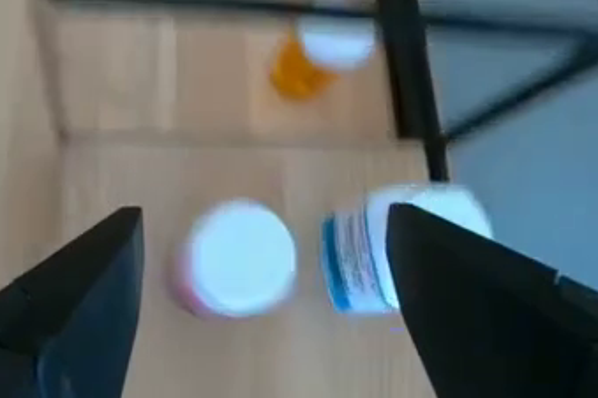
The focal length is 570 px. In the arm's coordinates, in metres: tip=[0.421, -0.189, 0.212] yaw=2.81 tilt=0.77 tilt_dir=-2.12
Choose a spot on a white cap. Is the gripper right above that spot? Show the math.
White cap: pixel (242, 243)
Going straight down, the gripper lands at: (192, 293)
Offset right in the image ≈ 0.015 m
Offset up in the image ≈ 0.016 m
Image right, in the arm's axes = (cos(yaw), sin(yaw)) = (cos(2.81), sin(2.81)) = (-0.946, 0.326)
Image up, in the arm's axes = (-sin(yaw), cos(yaw)) = (-0.326, -0.946)
Move = offset right * image right + offset up * image up = 0.015 * (-0.946, 0.326) + 0.016 * (-0.326, -0.946) = (-0.019, -0.010) m
Goal = tip + move = (0.421, -0.189) + (-0.019, -0.010) = (0.402, -0.199) m
Distance to move = sqrt((-0.019)^2 + (-0.010)^2) = 0.021 m
Lined up (within 0.02 m)? 0.021 >= 0.02, so no
